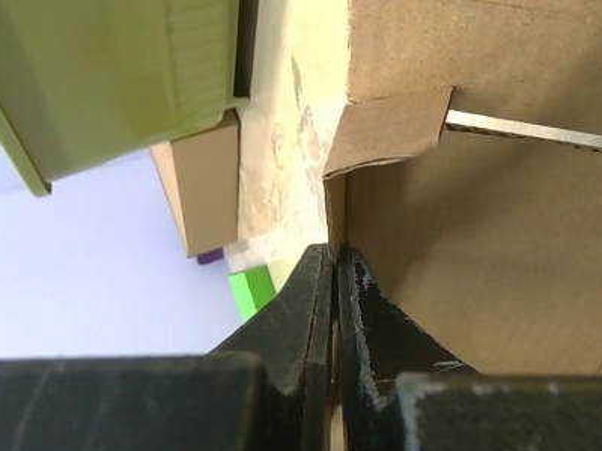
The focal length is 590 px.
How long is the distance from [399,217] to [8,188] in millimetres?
931

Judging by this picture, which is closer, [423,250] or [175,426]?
[175,426]

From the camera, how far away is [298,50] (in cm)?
32.4

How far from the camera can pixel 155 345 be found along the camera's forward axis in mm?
863

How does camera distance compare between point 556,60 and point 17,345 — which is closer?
point 556,60

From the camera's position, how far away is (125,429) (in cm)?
3.3

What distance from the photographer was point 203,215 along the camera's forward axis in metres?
0.65

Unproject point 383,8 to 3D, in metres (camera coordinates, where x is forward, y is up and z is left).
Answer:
(0.104, 0.039, -0.015)

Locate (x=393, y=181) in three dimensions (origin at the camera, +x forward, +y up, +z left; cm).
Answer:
(13.4, 1.0, -2.1)

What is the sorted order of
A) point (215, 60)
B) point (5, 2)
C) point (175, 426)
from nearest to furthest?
point (175, 426), point (5, 2), point (215, 60)

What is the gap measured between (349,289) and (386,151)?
2.7 centimetres

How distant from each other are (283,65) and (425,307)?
23.8cm

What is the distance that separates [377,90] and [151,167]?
923 mm

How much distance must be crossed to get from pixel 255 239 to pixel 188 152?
144 millimetres

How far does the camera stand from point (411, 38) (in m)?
0.11

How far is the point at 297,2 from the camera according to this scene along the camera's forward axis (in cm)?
30.4

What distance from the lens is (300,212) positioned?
0.43m

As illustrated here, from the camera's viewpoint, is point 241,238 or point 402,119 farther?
point 241,238

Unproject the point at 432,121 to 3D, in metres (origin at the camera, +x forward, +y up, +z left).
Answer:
(0.109, 0.020, -0.025)

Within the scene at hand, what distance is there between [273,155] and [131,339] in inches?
20.20

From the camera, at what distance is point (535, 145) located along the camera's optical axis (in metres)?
0.12

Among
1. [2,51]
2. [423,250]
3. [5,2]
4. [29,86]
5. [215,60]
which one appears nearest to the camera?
[423,250]

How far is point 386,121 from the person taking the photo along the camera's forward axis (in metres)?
0.11
